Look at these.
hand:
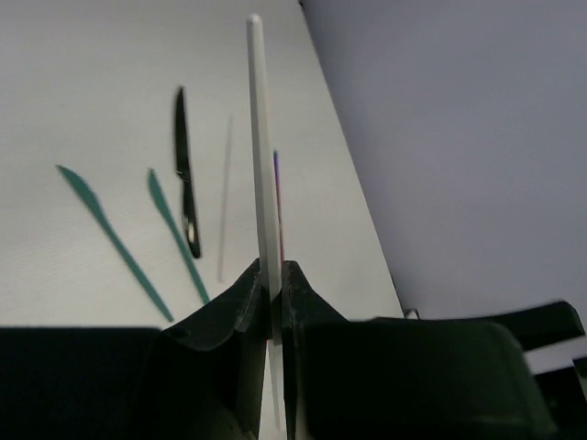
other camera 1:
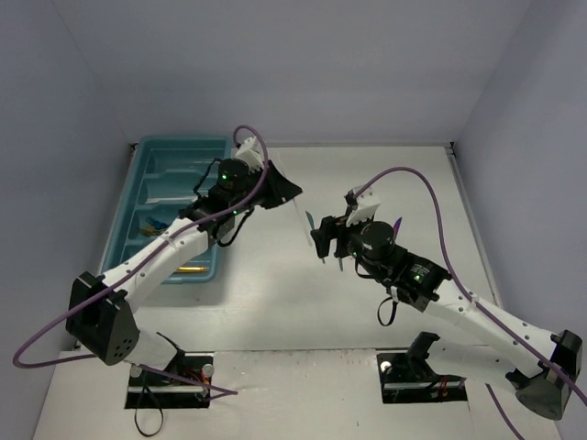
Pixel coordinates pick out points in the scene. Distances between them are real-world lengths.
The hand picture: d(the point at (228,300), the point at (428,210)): 66.3 centimeters
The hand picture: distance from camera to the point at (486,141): 59.8 centimeters
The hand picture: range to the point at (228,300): 9.6 centimeters
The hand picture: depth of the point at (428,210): 69.2 centimeters
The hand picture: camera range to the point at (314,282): 55.6 centimeters
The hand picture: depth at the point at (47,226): 31.4 centimeters
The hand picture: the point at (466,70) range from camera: 58.6 centimeters
